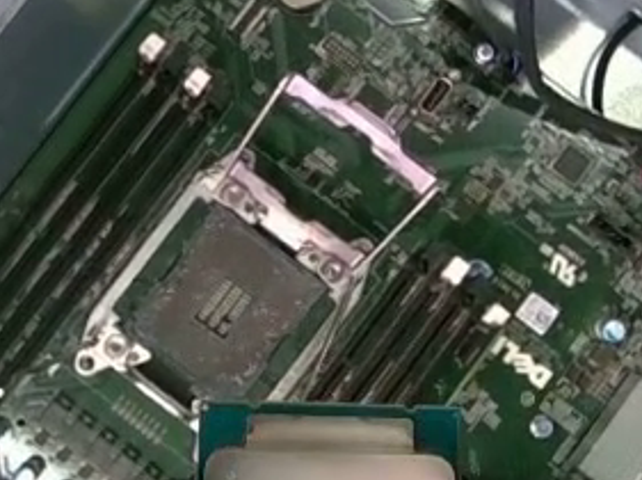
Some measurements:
Operator: Estimate the distance between the camera and the point at column 437, row 83.
Robot: 331mm
Operator: From the viewpoint of this shot, is the point at column 352, row 396 under 800mm away? Return a boolean.
Robot: true
Operator: Are the camera and the point at column 398, row 458 more than 90mm apart? Return a boolean.
Robot: true
